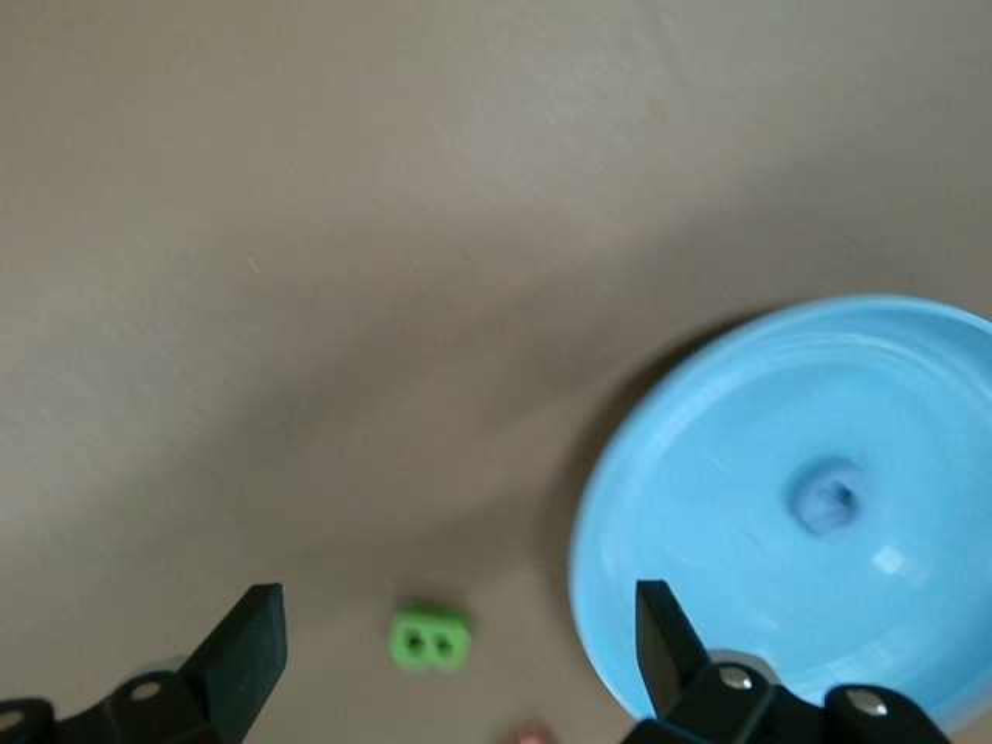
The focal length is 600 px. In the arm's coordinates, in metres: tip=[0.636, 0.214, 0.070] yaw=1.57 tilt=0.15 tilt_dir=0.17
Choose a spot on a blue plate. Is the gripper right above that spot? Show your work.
Blue plate: at (727, 560)
Spot straight below the gripper: (464, 477)
Offset right in the picture ~ 0.107 m
Offset up in the picture ~ -0.040 m
Picture right, in the arm's axes = (cos(yaw), sin(yaw)) = (cos(1.57), sin(1.57)) = (0.001, 1.000)
Picture up, in the arm's axes = (-sin(yaw), cos(yaw)) = (-1.000, 0.001)
Move = offset right * picture right + offset up * picture up = 0.107 * (0.001, 1.000) + (-0.040) * (-1.000, 0.001) = (0.040, 0.107) m
Goal = tip + move = (0.636, 0.214) + (0.040, 0.107) = (0.676, 0.321) m
Length of the move = sqrt(0.040**2 + 0.107**2) = 0.114 m
Lined up (within 0.02 m)? 0.114 >= 0.02, so no
